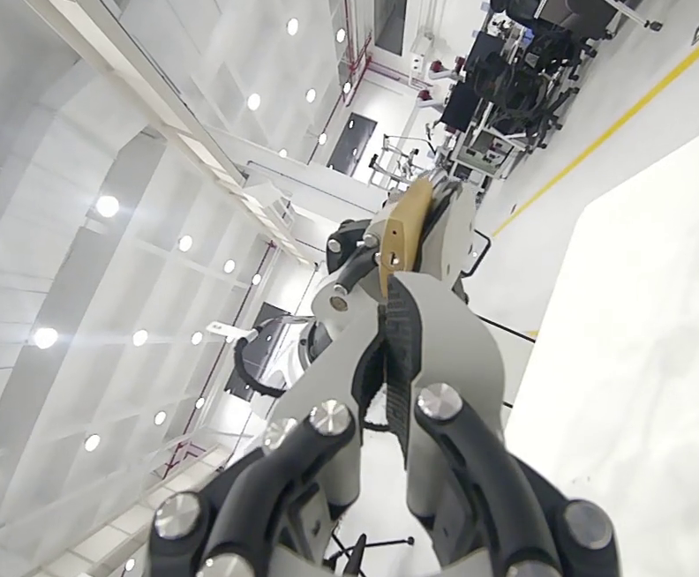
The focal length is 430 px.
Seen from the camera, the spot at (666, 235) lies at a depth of 37.7 cm.
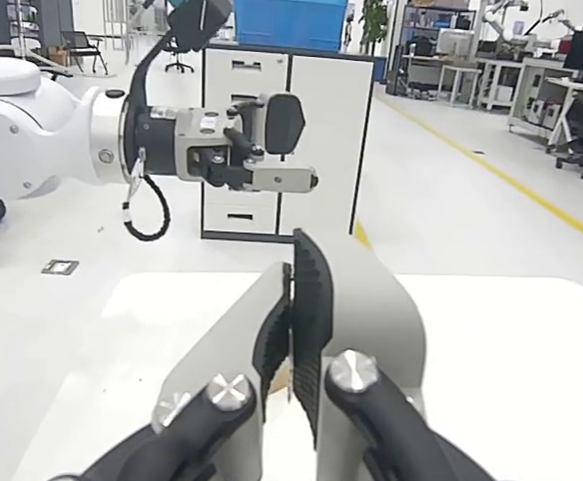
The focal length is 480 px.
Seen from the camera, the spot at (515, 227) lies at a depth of 284.6 cm.
